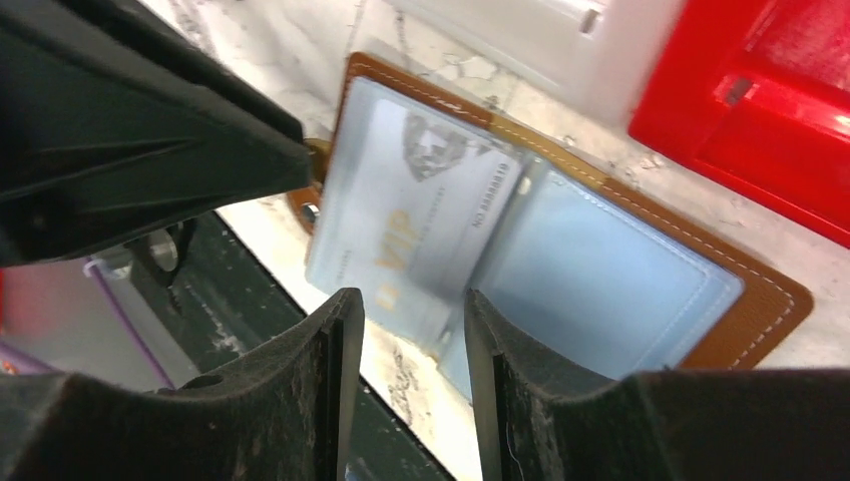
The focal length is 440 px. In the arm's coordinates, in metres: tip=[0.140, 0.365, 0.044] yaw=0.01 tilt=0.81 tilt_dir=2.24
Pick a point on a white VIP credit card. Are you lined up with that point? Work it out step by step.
White VIP credit card: at (423, 174)
Spot straight below the gripper: (442, 281)
Gap right in the picture ≈ -0.004 m
Gap up in the picture ≈ 0.041 m
Picture right, in the arm's axes = (cos(yaw), sin(yaw)) = (cos(0.01), sin(0.01)) = (1.000, 0.010)
Picture up, in the arm's axes = (-sin(yaw), cos(yaw)) = (-0.010, 1.000)
Move = gap right × picture right + gap up × picture up = -0.004 × (1.000, 0.010) + 0.041 × (-0.010, 1.000) = (-0.004, 0.041) m
Target = tip + move = (0.140, 0.365) + (-0.004, 0.041) = (0.136, 0.406) m
Distance to move = √((-0.004)² + 0.041²) = 0.041 m
Lined up (within 0.02 m)? 0.041 ≥ 0.02, so no
